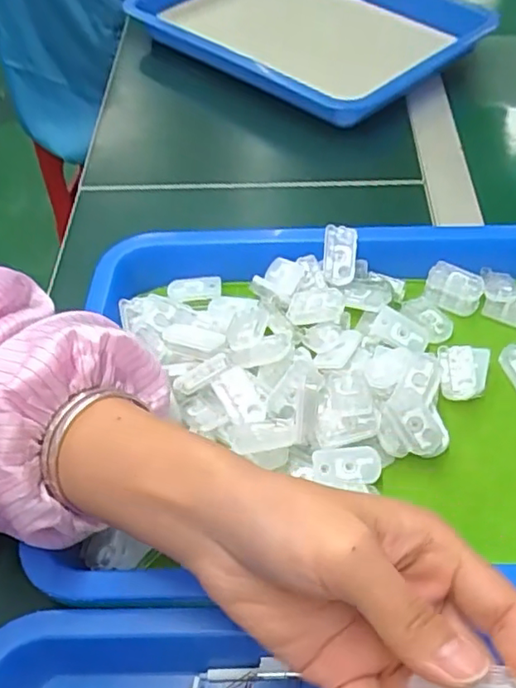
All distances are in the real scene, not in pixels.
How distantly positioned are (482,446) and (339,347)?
0.104 m

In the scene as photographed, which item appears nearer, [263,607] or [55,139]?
[263,607]

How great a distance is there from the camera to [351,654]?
179 mm

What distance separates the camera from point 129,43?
2.382ft

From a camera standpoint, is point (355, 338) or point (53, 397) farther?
point (355, 338)

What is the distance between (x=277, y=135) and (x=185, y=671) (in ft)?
1.678

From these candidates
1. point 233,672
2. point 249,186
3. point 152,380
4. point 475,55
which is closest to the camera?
point 233,672

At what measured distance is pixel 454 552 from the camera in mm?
178

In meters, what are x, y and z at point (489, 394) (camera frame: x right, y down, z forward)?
(0.144, 0.032, 0.344)

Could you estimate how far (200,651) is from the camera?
251 mm

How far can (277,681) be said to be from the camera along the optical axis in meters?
0.247

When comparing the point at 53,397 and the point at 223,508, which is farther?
the point at 53,397

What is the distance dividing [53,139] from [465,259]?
3.693ft

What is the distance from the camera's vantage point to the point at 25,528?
0.237 m

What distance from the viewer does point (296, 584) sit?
0.561ft

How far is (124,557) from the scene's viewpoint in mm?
280

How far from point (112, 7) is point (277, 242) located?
862mm

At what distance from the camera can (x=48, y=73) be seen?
1268mm

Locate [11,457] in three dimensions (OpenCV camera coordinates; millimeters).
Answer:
(-98, 48, 236)

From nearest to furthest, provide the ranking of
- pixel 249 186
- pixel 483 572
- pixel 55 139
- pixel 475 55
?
pixel 483 572 < pixel 249 186 < pixel 475 55 < pixel 55 139

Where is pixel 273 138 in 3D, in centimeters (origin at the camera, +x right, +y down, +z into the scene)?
(2.1, -19.0, 62.8)

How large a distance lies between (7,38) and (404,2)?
0.834 m

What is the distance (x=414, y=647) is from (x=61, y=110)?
4.403 ft
